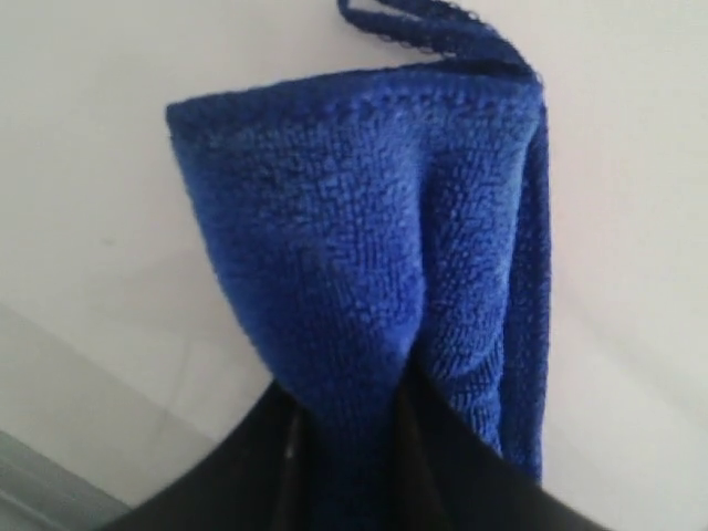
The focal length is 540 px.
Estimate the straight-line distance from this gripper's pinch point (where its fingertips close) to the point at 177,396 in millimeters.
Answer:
51

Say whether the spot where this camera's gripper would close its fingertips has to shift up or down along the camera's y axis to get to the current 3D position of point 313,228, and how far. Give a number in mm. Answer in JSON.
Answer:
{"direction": "up", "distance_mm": 34}

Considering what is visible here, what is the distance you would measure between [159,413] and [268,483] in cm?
8.5

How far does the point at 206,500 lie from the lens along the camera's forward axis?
0.212ft

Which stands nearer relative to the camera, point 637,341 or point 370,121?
point 370,121

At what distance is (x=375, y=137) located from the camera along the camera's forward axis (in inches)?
3.30

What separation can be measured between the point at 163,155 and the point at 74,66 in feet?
0.086

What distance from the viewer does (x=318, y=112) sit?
0.265 ft

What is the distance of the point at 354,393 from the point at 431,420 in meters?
0.013

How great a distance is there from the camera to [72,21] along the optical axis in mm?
121

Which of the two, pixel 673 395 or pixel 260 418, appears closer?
pixel 260 418

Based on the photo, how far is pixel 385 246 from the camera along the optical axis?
0.089 meters

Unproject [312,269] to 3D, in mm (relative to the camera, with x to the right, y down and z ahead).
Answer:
(-6, 4, 86)

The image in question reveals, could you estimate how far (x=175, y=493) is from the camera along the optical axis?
66mm

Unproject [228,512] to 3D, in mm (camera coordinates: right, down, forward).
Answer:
(-14, 30, 62)

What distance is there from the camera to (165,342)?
0.139 meters

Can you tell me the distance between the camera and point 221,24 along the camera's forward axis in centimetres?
12.3

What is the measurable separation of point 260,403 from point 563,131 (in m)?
0.097

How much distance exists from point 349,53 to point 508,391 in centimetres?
9.3

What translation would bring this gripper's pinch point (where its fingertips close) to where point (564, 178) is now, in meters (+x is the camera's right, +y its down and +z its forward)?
(0.054, -0.048, 0.017)

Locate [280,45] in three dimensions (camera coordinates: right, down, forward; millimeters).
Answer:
(-17, -45, 125)

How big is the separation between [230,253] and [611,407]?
12.3 centimetres

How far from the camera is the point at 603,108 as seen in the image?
13.5cm

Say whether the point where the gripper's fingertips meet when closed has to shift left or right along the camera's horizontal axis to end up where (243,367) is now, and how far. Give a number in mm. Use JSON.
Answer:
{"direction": "left", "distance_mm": 28}

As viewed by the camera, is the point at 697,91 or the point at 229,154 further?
the point at 697,91
